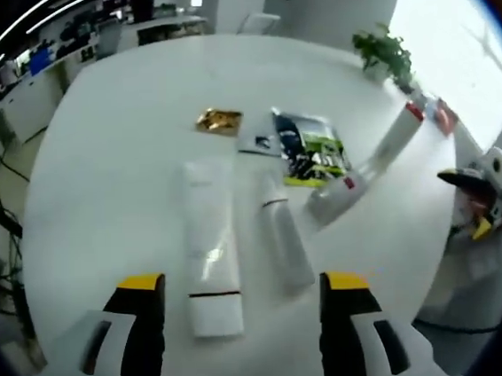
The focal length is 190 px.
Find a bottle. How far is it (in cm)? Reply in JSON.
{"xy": [398, 133], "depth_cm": 21.4}
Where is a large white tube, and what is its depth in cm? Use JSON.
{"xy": [209, 244], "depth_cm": 14.9}
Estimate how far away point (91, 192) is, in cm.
18.8
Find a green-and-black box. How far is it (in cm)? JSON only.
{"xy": [314, 151], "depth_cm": 26.2}
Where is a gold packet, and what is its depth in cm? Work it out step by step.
Location: (219, 120)
Edge pixels: (197, 119), (240, 124)
Size in pixels = sqrt((240 - 197)^2 + (124 - 119)^2) = 43 px
Real size ≈ 6.7 cm
Distance from the camera = focal length * real size / size in pixels = 190 * 6.7 / 43 = 29.6 cm
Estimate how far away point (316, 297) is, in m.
0.156
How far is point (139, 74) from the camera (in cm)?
38.2
